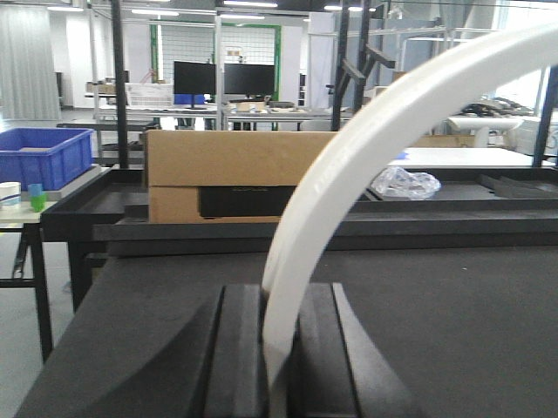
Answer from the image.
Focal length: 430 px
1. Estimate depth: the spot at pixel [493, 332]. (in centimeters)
Its depth is about 72.2 cm.
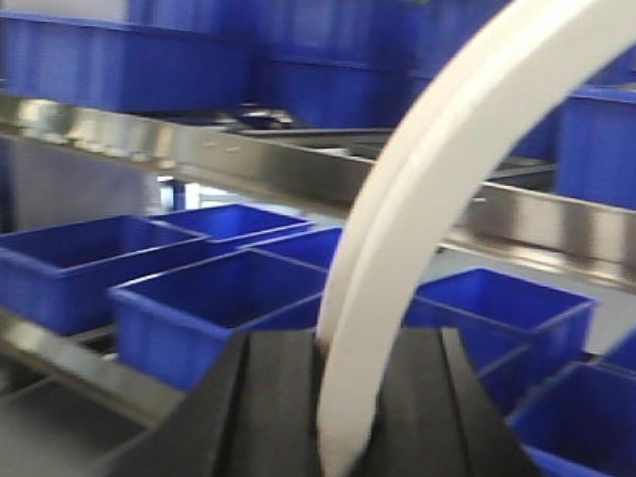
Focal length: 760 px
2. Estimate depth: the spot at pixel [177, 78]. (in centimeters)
Its depth is about 162.3 cm.
